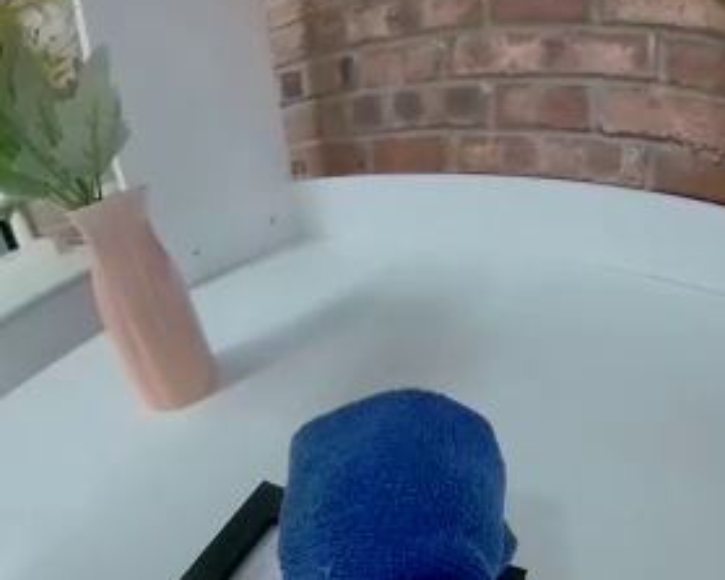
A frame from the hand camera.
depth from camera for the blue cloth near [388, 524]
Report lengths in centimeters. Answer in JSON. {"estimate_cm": 7.8}
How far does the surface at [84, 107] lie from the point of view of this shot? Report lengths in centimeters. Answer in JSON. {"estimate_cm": 16.9}
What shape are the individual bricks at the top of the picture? Rectangular
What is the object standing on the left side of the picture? It is a vase holding some leafy green stems.
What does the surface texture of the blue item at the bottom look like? It looks soft and fuzzy, like terry or microfiber fabric.
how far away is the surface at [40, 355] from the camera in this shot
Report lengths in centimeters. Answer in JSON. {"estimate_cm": 72.2}
